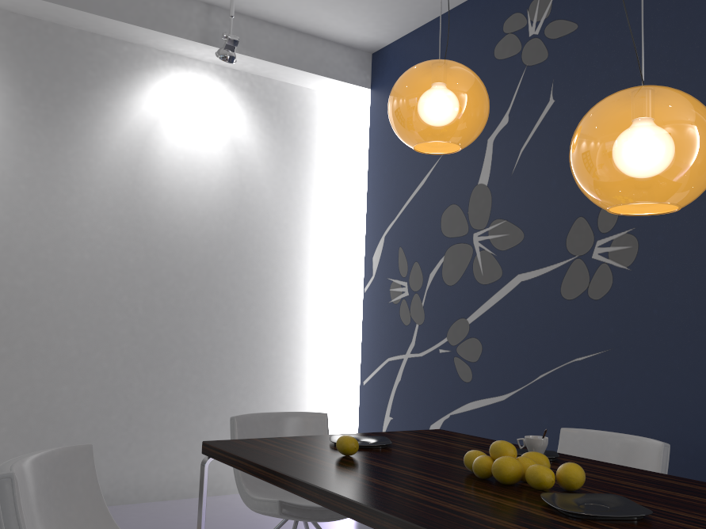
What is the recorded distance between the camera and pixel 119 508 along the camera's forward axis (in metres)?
4.67

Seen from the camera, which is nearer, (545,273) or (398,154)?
(545,273)

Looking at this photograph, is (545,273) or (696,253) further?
(545,273)

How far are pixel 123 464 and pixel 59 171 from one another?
201 centimetres

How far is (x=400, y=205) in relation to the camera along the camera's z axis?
5.24 metres

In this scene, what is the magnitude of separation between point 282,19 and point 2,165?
7.19 ft

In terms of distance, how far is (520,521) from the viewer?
61.9 inches

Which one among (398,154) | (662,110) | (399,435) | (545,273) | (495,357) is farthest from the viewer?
(398,154)

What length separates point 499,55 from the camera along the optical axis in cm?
447

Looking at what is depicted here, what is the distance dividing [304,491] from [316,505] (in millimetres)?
1061

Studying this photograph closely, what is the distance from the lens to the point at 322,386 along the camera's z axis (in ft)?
18.5

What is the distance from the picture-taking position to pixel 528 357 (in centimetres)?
404

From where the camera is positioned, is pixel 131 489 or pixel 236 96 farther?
pixel 236 96

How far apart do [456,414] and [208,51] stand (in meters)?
3.09

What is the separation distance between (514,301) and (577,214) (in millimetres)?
655

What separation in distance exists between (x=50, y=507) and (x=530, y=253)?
2900mm

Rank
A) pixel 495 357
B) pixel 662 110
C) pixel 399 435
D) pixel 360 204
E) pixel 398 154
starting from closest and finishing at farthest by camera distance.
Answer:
pixel 662 110 < pixel 399 435 < pixel 495 357 < pixel 398 154 < pixel 360 204

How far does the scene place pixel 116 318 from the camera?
15.8ft

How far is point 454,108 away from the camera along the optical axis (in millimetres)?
2322

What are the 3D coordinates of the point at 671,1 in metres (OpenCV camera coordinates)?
(1.57, -1.30, 3.46)

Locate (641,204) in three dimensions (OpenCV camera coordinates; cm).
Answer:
(78, -16, 188)

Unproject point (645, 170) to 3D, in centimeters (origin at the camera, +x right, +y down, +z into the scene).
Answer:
(68, -22, 162)

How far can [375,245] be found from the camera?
5468 mm
